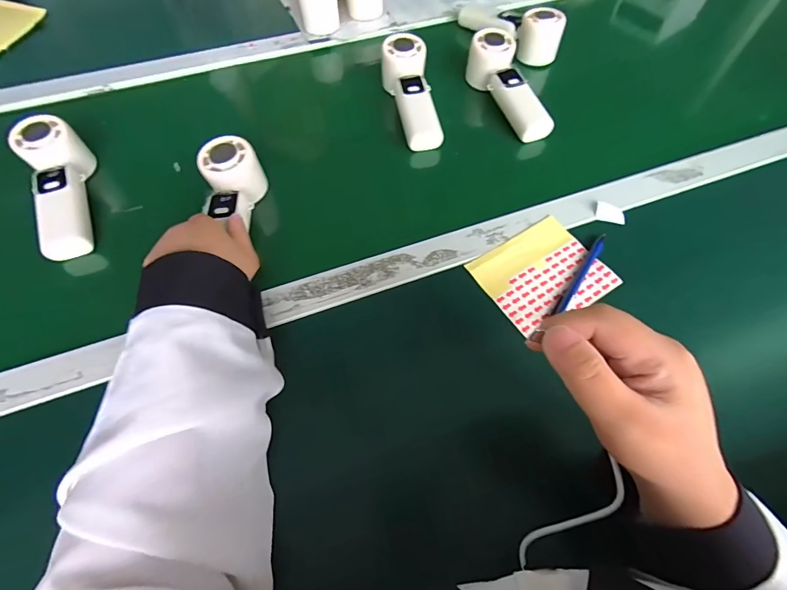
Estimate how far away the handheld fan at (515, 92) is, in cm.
49.1
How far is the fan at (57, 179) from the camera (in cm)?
40.7
